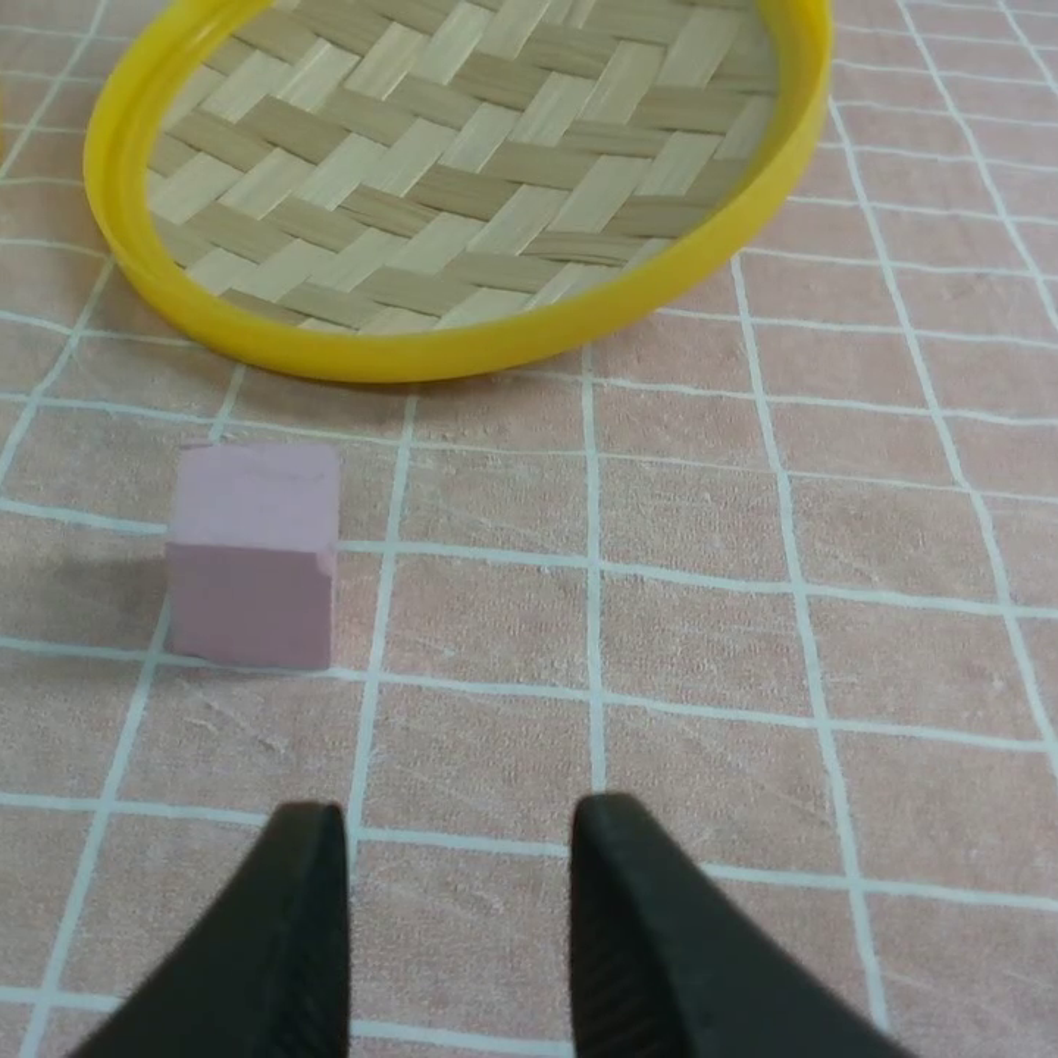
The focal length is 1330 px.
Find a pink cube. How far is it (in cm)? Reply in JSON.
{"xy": [252, 545], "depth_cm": 26.9}
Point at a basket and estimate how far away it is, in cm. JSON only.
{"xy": [415, 185], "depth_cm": 42.3}
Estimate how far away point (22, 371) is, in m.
0.366
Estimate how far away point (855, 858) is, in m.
0.263
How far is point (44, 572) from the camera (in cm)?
31.0
